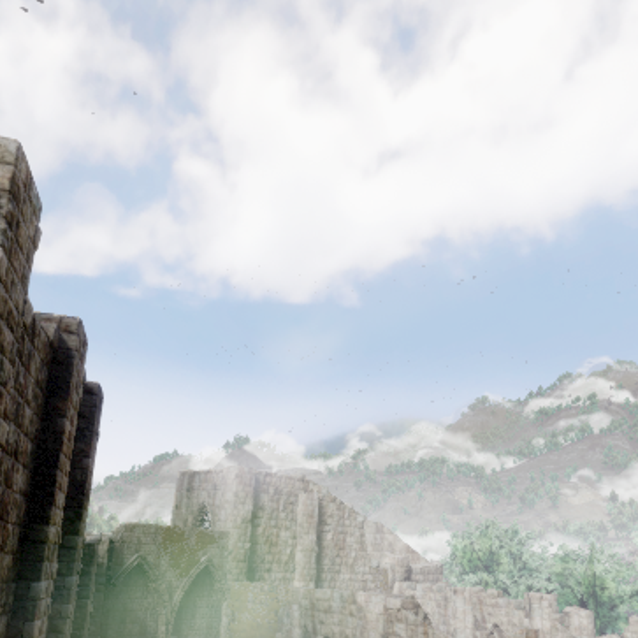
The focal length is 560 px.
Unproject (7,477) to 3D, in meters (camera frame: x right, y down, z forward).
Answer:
(-4.79, 2.46, 8.06)

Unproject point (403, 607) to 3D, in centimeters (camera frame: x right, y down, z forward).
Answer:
(321, 1112, 2032)

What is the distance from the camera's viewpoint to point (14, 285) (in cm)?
666

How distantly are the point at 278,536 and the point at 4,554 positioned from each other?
24.1 meters

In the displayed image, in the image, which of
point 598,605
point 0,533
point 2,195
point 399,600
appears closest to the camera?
point 2,195

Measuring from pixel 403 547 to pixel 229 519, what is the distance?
64.9 feet

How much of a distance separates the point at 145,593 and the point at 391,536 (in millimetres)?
25084

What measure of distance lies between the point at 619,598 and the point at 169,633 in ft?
98.0

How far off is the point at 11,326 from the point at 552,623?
32568 millimetres

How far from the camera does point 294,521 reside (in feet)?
103

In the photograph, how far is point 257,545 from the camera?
29178 mm

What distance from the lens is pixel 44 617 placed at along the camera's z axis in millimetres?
9586

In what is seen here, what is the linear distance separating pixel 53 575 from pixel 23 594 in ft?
3.62

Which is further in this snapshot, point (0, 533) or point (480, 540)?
point (480, 540)

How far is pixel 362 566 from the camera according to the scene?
114ft

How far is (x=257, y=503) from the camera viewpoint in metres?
29.9

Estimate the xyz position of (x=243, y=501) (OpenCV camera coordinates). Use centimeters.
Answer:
(-411, 998, 2890)

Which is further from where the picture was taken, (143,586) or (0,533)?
(143,586)

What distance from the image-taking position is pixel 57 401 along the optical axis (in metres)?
10.3

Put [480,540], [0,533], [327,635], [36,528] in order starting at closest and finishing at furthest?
[0,533]
[36,528]
[327,635]
[480,540]

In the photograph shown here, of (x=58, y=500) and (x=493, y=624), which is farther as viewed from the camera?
(x=493, y=624)

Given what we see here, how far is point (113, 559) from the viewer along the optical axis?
22.3 metres

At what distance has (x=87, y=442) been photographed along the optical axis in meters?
14.0
